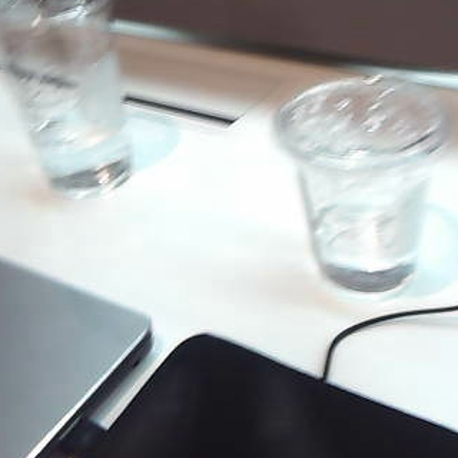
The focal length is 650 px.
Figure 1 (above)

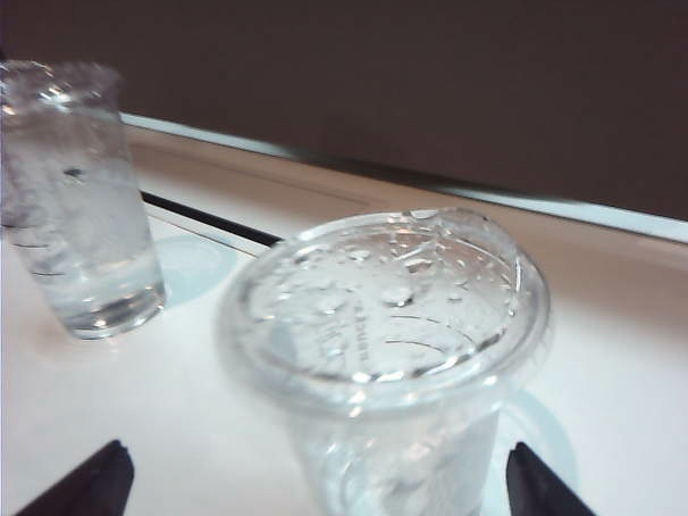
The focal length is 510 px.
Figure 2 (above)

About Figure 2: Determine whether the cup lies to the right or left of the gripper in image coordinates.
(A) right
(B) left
B
